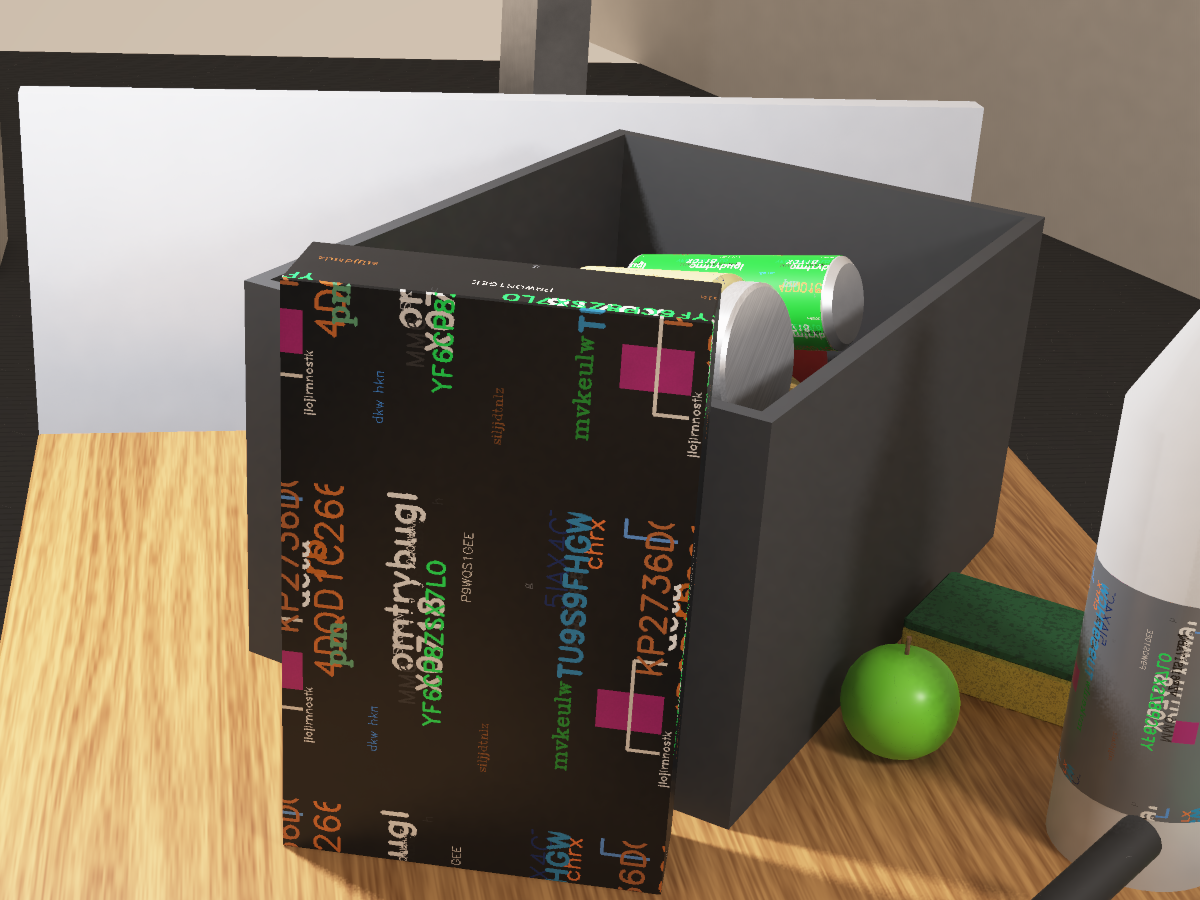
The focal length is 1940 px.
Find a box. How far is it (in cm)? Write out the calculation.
Position in the image: (488, 558)
Edge pixels: (281, 549), (693, 587)
Apparent size = √((693 − 281)² + (587 − 549)²) = 414 px
True size ≈ 18.4 cm
Depth = focal length × true size ÷ apparent size = 1940 × 18.4 ÷ 414 = 86.2 cm
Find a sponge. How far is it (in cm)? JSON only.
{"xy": [1000, 644], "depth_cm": 107.8}
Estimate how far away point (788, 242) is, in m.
1.278
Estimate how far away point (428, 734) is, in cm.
89.1
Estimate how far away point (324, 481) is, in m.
0.846
